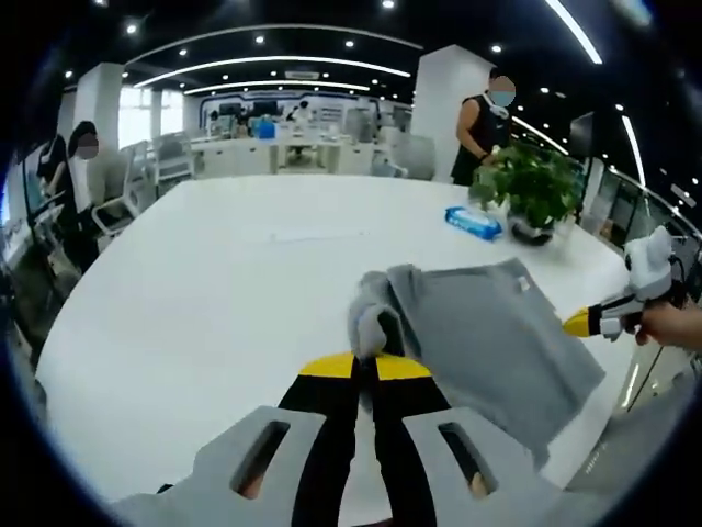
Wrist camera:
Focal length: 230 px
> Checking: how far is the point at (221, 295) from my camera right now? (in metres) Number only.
0.296
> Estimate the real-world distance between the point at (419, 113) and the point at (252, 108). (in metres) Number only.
3.618
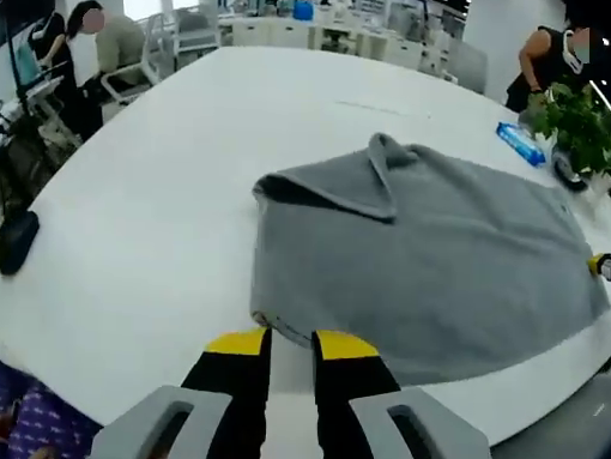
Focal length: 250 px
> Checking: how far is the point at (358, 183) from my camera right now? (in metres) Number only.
0.287
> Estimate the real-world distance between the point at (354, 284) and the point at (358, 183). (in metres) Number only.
0.124
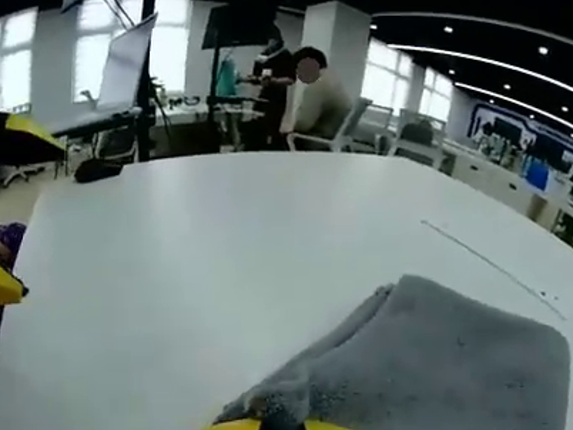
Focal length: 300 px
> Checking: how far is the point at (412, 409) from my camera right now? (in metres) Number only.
0.120
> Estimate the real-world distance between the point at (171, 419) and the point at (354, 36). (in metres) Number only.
4.476
